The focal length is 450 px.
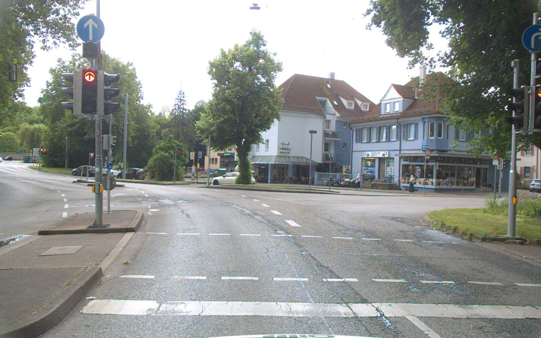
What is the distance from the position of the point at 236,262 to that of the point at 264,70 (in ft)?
94.9

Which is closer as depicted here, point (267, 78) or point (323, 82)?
point (267, 78)

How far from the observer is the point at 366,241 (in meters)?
9.91

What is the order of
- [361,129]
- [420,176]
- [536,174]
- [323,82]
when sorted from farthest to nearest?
[323,82]
[536,174]
[361,129]
[420,176]

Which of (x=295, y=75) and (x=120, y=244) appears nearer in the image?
(x=120, y=244)

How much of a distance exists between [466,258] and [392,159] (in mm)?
41722

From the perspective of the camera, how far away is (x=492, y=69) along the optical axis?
14.4 metres

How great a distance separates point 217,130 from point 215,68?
4838 mm

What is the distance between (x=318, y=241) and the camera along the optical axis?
9.50m

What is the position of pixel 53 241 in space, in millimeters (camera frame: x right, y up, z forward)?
(-4447, -1443, 9135)

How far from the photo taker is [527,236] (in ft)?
35.9

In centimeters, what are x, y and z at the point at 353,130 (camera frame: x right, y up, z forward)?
(948, 410, 5493)

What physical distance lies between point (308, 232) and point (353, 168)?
1761 inches

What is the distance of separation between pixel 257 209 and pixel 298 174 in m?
49.3

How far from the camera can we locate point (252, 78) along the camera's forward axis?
3626 centimetres

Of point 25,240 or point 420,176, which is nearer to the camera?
point 25,240

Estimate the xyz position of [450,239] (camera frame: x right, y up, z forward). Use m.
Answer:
(4.25, -1.68, 11.01)

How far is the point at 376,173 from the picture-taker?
5096cm

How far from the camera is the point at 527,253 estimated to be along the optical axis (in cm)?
894

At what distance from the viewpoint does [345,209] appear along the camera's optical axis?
18.6m

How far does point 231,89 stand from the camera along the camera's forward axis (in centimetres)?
3408

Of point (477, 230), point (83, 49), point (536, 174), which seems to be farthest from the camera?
point (536, 174)

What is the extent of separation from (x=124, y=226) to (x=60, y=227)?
1.53 m
